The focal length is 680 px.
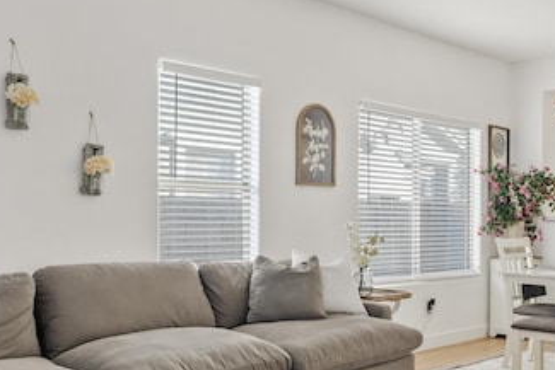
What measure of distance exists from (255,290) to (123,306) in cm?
85

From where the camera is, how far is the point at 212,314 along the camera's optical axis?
3.82 metres

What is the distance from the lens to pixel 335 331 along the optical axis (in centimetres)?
368

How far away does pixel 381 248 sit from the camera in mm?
5530

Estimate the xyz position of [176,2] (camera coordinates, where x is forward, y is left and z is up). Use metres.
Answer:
(4.23, 0.61, 1.11)

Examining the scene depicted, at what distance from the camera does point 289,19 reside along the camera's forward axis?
15.9 feet

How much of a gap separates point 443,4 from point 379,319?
2461mm

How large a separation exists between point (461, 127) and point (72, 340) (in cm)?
430

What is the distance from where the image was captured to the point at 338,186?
5136mm

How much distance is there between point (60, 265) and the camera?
3607mm

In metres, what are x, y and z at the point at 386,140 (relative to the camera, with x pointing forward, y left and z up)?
(5.62, -0.90, 0.36)

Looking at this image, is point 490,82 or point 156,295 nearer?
point 156,295

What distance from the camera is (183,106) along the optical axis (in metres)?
4.27

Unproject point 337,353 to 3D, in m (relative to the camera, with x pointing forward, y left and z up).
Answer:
(3.52, -0.31, -0.88)

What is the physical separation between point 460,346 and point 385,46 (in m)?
2.69

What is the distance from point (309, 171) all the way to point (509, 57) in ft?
9.54

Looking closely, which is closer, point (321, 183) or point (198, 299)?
point (198, 299)

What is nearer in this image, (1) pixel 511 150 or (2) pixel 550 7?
(2) pixel 550 7

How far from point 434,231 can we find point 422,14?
6.27 ft

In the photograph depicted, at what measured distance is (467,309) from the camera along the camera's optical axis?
6.26 m

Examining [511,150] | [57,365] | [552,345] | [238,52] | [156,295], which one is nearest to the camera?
[57,365]

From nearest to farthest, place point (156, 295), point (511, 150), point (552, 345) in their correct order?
point (156, 295) → point (552, 345) → point (511, 150)

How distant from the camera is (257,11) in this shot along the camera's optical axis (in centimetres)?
465
